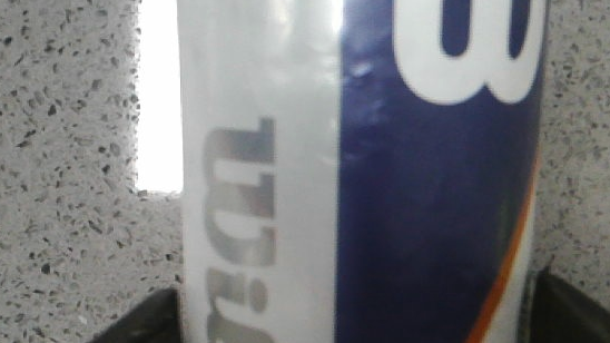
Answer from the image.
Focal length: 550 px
How far is it from the fingertips to the can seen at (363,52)?
A. 5.9 centimeters
B. 10.7 centimeters
A.
